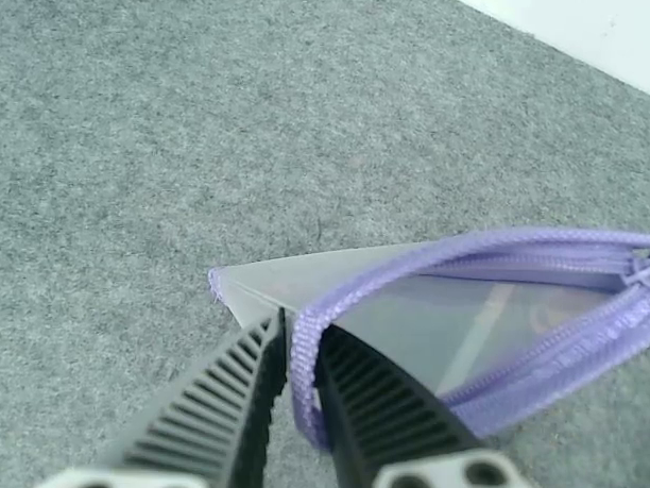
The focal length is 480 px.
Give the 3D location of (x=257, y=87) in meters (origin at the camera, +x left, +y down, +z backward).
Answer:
(0.050, -0.117, -0.360)

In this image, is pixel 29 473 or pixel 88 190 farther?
pixel 88 190

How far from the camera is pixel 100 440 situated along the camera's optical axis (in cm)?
26.0

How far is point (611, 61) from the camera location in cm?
42.2

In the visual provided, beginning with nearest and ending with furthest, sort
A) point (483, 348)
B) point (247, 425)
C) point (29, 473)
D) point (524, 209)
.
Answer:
point (247, 425)
point (29, 473)
point (483, 348)
point (524, 209)

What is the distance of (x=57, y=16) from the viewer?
13.85 inches

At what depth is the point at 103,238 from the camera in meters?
0.299

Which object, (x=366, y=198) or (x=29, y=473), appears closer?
(x=29, y=473)

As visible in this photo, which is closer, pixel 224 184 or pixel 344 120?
pixel 224 184

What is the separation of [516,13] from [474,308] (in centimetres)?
27.9

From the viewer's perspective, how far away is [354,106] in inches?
14.51

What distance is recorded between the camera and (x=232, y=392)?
98mm

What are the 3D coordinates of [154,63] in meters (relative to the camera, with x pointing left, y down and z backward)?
(0.124, -0.131, -0.351)

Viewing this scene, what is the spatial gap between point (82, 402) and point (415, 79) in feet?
1.073

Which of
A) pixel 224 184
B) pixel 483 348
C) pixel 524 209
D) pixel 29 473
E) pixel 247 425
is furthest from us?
pixel 524 209

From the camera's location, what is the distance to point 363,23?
40.1cm

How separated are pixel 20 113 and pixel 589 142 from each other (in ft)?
1.402

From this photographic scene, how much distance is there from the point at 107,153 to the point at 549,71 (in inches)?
14.34

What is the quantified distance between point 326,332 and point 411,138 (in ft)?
0.902

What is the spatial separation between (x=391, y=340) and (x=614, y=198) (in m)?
0.232

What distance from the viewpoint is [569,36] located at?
42.0cm

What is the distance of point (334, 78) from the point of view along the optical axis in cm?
37.5

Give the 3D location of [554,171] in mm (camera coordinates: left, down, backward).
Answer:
(-182, -57, -380)
